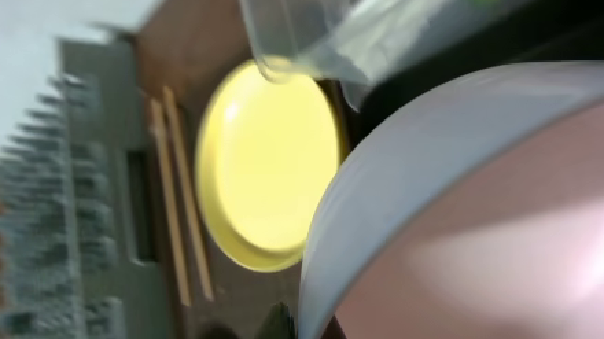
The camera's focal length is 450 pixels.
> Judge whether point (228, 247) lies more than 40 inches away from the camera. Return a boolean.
false
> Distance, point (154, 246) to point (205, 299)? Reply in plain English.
The straight-line distance between point (154, 246) and point (205, 299) is 4.7 inches.
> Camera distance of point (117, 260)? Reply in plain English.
The depth at point (117, 260) is 20.2 inches.
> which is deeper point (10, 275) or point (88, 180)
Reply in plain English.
Between point (10, 275) and point (88, 180), the greater distance from the camera belongs to point (10, 275).
